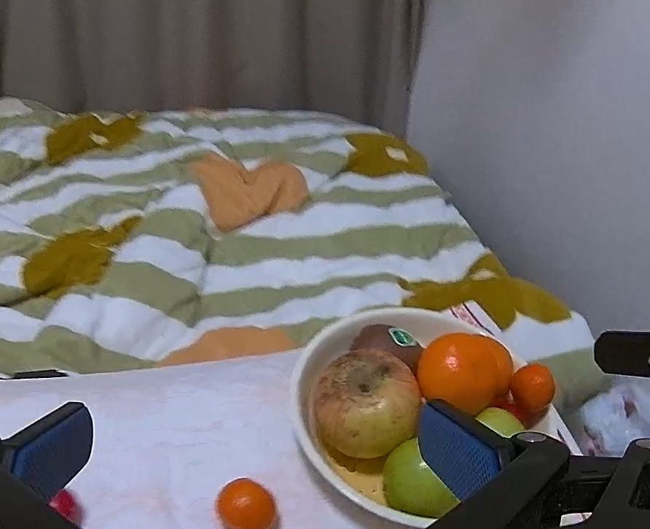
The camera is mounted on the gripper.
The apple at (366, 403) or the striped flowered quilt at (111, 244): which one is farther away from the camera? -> the striped flowered quilt
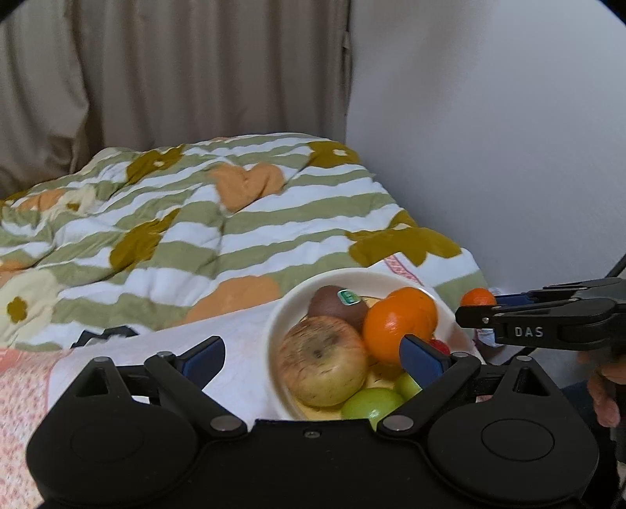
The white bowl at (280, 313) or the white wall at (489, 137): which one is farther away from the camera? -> the white wall
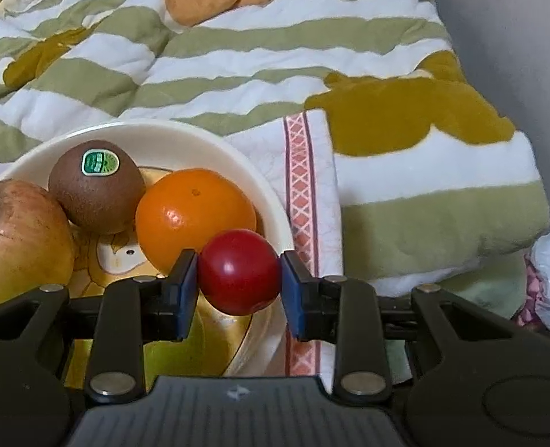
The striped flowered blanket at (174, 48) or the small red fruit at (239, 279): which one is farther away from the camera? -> the striped flowered blanket
